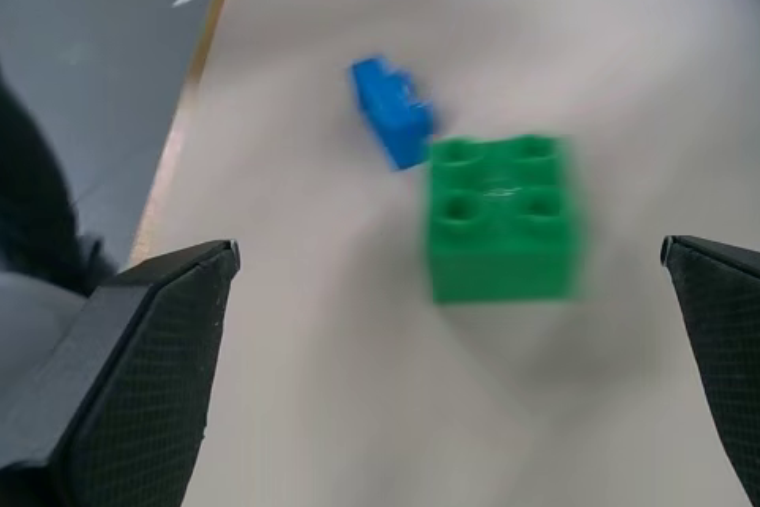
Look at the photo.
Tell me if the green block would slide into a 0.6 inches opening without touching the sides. Nope.
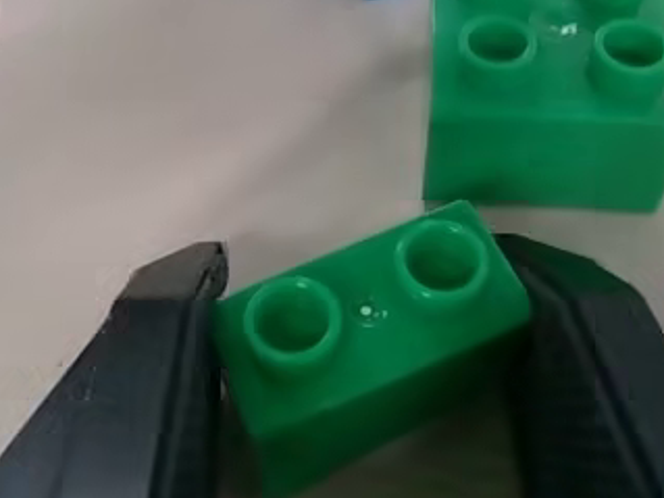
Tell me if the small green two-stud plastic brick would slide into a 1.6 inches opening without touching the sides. Yep.
